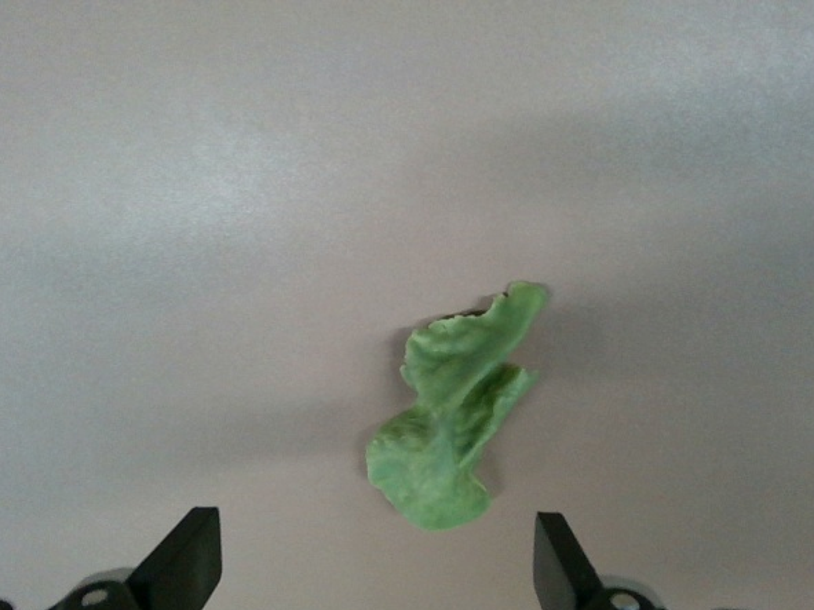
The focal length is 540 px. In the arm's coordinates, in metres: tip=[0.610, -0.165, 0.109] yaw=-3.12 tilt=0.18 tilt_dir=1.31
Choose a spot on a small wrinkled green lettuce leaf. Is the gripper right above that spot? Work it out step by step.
Small wrinkled green lettuce leaf: at (452, 428)
Where the gripper would land: (402, 401)
Gap right in the image ~ 0.025 m
Gap up in the image ~ 0.000 m
Image right, in the arm's axes = (cos(yaw), sin(yaw)) = (cos(-3.12), sin(-3.12)) = (-1.000, -0.022)
Image up, in the arm's axes = (-sin(yaw), cos(yaw)) = (0.022, -1.000)
Move = gap right * image right + gap up * image up = 0.025 * (-1.000, -0.022) + 0.000 * (0.022, -1.000) = (-0.025, -0.001) m
New position = tip + move = (0.610, -0.165) + (-0.025, -0.001) = (0.585, -0.166) m
Length of the move = sqrt((-0.025)**2 + (-0.001)**2) = 0.025 m
Lined up (within 0.02 m)? 0.025 >= 0.02, so no
